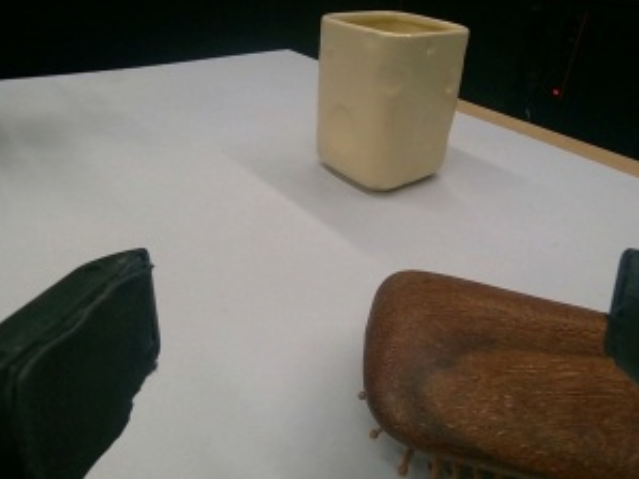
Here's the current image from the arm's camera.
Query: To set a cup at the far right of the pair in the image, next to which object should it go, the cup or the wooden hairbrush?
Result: the wooden hairbrush
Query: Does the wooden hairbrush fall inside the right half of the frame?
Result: yes
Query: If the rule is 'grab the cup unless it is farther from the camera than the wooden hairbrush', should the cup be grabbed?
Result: no
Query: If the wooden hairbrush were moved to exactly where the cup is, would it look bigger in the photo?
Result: no
